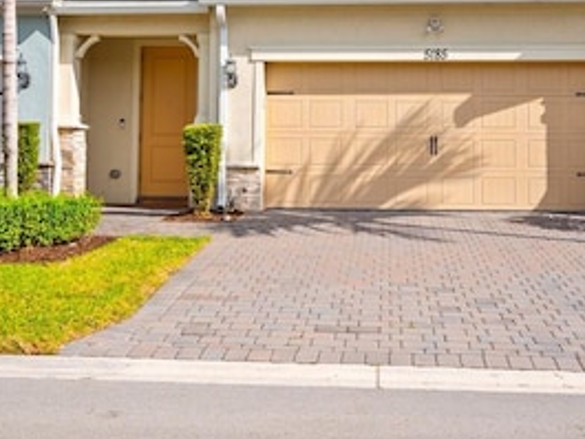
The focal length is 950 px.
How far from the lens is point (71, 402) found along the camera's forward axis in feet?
20.3

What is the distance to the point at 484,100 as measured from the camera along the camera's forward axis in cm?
1421

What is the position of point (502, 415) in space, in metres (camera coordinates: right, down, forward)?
(1.27, 1.17, 5.85)

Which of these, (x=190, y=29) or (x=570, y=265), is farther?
(x=190, y=29)

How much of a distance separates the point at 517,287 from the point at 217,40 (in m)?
7.01

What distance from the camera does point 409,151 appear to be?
14.4m

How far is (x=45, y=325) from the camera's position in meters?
7.87

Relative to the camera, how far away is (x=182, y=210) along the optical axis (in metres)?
14.8

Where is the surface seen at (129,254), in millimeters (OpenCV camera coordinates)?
(-1784, 366, 10617)

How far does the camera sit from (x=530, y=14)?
13.8m

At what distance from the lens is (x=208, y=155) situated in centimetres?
1381

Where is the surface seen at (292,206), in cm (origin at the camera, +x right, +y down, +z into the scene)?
(1, -22, 1467)

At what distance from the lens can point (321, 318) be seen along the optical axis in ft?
27.0

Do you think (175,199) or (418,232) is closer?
(418,232)

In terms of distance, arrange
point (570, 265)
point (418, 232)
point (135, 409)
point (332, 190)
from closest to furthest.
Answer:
point (135, 409) → point (570, 265) → point (418, 232) → point (332, 190)

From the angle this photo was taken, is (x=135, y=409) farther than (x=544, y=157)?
No

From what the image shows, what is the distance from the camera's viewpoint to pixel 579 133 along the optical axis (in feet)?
46.3

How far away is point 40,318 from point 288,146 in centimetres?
720

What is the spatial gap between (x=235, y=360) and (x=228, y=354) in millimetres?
170

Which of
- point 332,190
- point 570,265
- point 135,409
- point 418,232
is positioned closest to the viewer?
point 135,409

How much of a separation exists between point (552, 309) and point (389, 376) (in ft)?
8.02

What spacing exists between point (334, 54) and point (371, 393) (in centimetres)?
864

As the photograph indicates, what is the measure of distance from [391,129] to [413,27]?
160 cm
